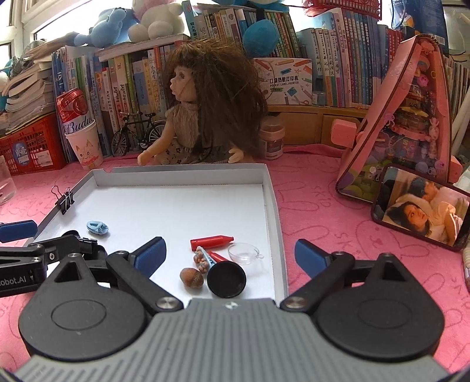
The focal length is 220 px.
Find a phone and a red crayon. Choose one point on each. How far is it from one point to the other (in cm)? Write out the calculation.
Phone: pixel (413, 204), depth ≈ 21.1 cm
Red crayon: pixel (214, 241), depth ≈ 22.8 cm
Gap in the image plane ≈ 25.6 cm
Depth gap = 22.8 - 21.1 = 1.7 cm
Straight-line distance = √(gap in the image plane² + depth gap²) = √(25.6² + 1.7²) = 25.7 cm
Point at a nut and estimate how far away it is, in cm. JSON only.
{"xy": [191, 277], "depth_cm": 18.3}
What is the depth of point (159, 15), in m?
0.366
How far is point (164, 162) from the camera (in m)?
0.379
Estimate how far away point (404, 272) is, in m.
0.063
